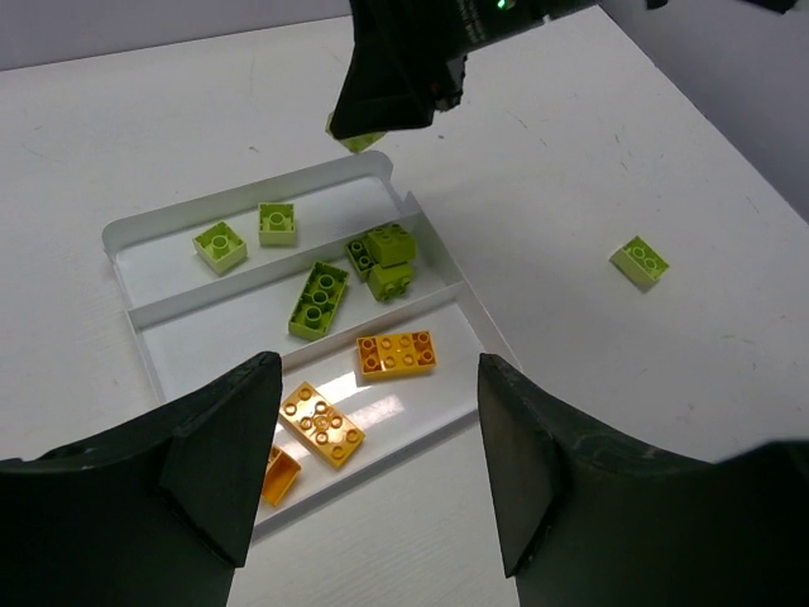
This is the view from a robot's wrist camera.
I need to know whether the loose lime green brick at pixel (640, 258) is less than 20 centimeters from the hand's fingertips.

nope

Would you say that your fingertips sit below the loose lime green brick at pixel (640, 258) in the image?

Yep.

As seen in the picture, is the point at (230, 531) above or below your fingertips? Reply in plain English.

In the picture, the point at (230, 531) is below the fingertips.

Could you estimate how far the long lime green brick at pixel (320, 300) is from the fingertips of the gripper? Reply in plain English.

Around 28.8 centimeters, I'd say.

